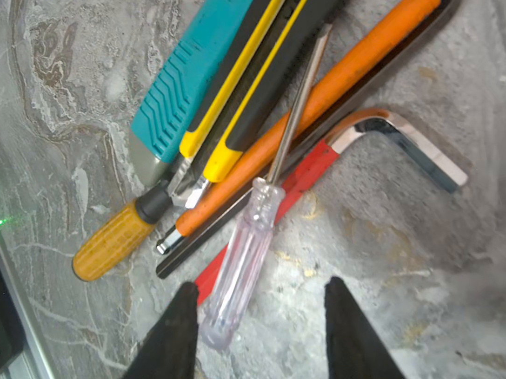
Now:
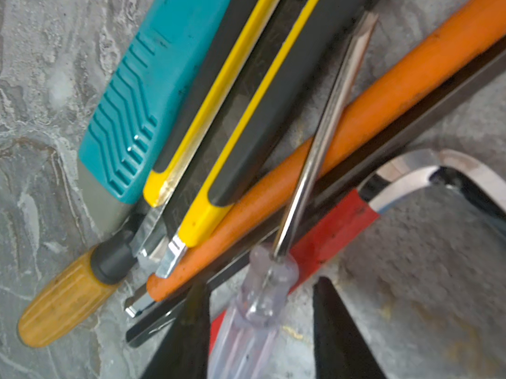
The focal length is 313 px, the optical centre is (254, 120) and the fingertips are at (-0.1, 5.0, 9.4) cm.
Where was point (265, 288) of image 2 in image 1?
[264, 201]
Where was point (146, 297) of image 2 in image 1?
[175, 234]
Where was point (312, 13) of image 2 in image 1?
[293, 25]
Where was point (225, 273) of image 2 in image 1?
[233, 209]
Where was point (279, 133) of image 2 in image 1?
[272, 101]
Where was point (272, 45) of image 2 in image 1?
[269, 46]
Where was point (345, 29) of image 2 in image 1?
[313, 34]
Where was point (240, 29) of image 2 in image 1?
[249, 37]
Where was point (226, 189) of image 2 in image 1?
[238, 138]
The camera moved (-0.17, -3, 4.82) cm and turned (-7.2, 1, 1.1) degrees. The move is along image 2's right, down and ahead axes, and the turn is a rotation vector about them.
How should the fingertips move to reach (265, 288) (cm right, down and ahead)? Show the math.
In image 1: (264, 201)
Lens distortion: small
Without the rotation = (264, 201) rotated by (7.2, -1, -1.1) degrees = (259, 160)
Disparity in y = 160 - 288 = -128 px
Pixels from centre = 160 - 120 = 40 px
Depth = (focal length * move down - pixels from centre * move ahead) / disparity = (313 * (-3) - 40 * 4.82) / (-128) = (-939 - 192.8) / (-128) = -1131.8 / (-128) = 8.8 cm
Right of the camera ≈ 0.3 cm
Down from the camera ≈ 4.4 cm
From the fingertips = (right, down, depth) - fingertips = (0.3, 4.4, 8.8) - (-0.1, 5.0, 9.4) = (0.4, -0.6, -0.6) cm
If I closed now, would that point be between the fingertips? yes
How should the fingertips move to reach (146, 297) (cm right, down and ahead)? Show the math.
In image 1: (175, 234)
Lens distortion: small
Without the rotation = (175, 234) rotated by (7.2, -1, -1.1) degrees = (174, 193)
Disparity in y = 193 - 297 = -104 px
Pixels from centre = 193 - 120 = 73 px
Depth = (focal length * move down - pixels from centre * move ahead) / disparity = (313 * (-3) - 73 * 4.82) / (-104) = (-939 - 351.86) / (-104) = -1290.86 / (-104) = 12.4 cm
Right of the camera ≈ -4.3 cm
Down from the camera ≈ 6.6 cm
From the fingertips = (right, down, depth) - fingertips = (-4.3, 6.6, 12.4) - (-0.1, 5.0, 9.4) = (-4.2, 1.6, 3.0) cm
If I closed now, would that point be between the fingertips? no
